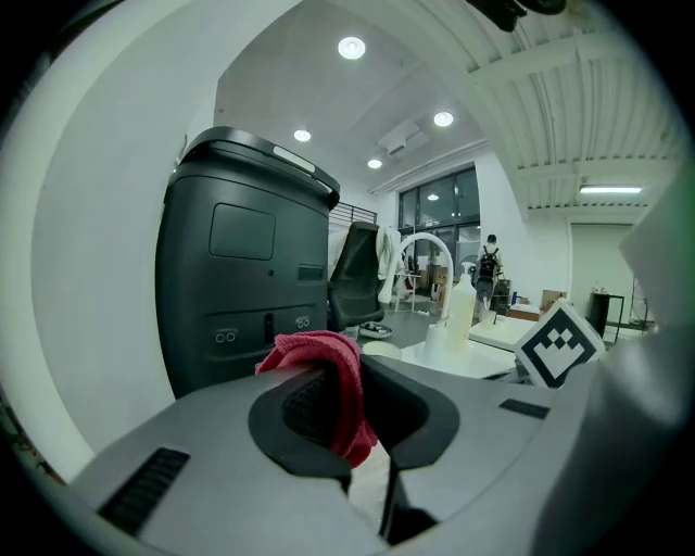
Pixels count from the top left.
- camera range gap the surface at <404, 190> over the red cloth located at <344, 371>: 6.76 metres
- the surface at <424, 188> / the surface at <446, 219> distance: 1.88 metres
- the surface at <447, 222> depth estimate: 5.37 metres
